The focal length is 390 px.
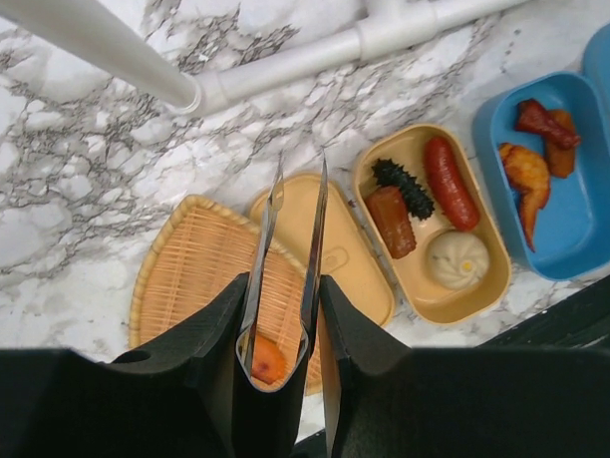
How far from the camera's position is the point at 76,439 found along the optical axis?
38mm

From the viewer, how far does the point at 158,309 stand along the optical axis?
0.389 m

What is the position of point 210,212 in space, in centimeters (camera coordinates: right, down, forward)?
(-8.4, -1.5, 35.0)

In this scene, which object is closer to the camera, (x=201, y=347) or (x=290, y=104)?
(x=201, y=347)

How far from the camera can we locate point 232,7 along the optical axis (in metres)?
0.356

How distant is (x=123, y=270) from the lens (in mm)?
396

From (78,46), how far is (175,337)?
0.136 meters

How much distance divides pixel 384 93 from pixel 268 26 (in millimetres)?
124

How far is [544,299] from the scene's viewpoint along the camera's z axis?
0.422 m

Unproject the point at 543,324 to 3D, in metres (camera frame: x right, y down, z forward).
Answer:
(0.264, 0.106, 0.428)

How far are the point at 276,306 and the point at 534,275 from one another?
10.93 inches

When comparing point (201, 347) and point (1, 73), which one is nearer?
point (201, 347)

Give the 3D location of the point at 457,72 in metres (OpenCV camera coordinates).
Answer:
(0.147, -0.150, 0.375)

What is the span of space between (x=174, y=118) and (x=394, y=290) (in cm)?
28.0

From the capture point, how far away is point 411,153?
0.381 meters

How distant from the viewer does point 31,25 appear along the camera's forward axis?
0.433ft

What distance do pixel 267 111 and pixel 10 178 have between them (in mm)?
258

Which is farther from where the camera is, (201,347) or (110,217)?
(110,217)

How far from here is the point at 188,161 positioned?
1.244 feet

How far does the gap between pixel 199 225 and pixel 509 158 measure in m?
0.295

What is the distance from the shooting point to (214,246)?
377mm
